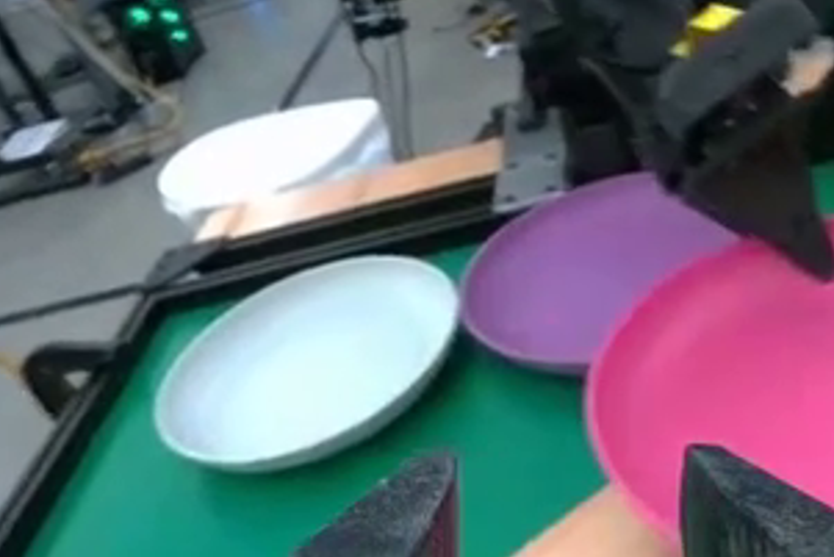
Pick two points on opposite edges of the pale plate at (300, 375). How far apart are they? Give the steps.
Actual size ≈ 19.7 cm
Opposite edges: (159, 434), (459, 298)
Size in the image = √((459 - 159)² + (434 - 298)²) = 329 px
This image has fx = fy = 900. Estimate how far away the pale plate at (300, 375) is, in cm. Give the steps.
Distance = focal length · actual size / size in the image = 900 · 19.7 / 329 = 53.9 cm
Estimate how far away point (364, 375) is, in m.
0.553
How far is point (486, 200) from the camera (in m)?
0.678
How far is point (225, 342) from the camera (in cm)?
61.4
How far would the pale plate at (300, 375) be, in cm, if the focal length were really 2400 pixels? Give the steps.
Distance = focal length · actual size / size in the image = 2400 · 19.7 / 329 = 143.7 cm
